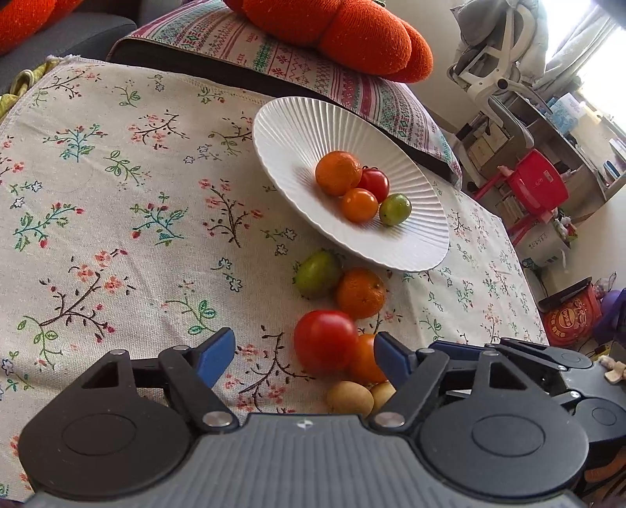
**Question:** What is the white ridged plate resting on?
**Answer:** The plate is resting on a cream cloth with a floral pattern.

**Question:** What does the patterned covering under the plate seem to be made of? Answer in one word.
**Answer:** Fabric

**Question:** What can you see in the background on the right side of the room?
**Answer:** There is a pale office-style chair, a small red chair and a desk with things on it.

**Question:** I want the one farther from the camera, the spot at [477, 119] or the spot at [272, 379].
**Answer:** I'd go with the spot at [477, 119].

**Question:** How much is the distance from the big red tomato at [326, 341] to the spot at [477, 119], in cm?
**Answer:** It comes to 174.1 centimetres.

